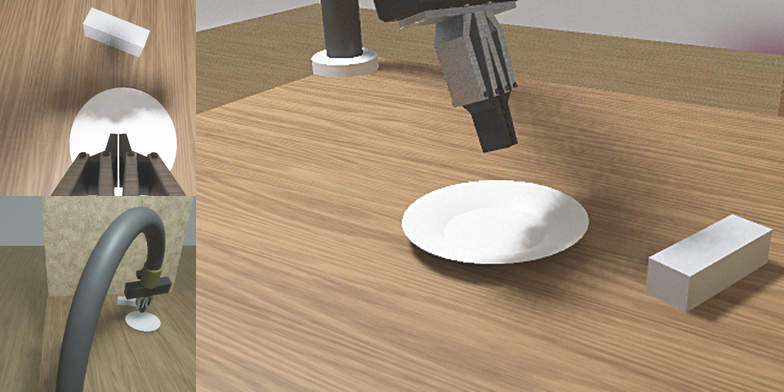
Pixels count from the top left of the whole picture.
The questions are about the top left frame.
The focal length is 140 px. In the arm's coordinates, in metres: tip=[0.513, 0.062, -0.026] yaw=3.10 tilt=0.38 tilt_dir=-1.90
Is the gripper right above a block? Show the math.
Block: pixel (115, 32)
Spot straight below the gripper: (113, 140)
Error right in the picture ~ 0.001 m
Error up in the picture ~ 0.156 m
Picture right, in the arm's axes = (cos(yaw), sin(yaw)) = (cos(3.10), sin(3.10)) = (-0.999, 0.042)
Picture up, in the arm's axes = (-sin(yaw), cos(yaw)) = (-0.042, -0.999)
Move = error right * picture right + error up * picture up = 0.001 * (-0.999, 0.042) + 0.156 * (-0.042, -0.999) = (-0.008, -0.156) m
Target = tip + move = (0.513, 0.062) + (-0.008, -0.156) = (0.505, -0.094) m
Distance to move = sqrt((-0.008)**2 + (-0.156)**2) = 0.156 m
Lined up (within 0.02 m)? 0.156 >= 0.02, so no
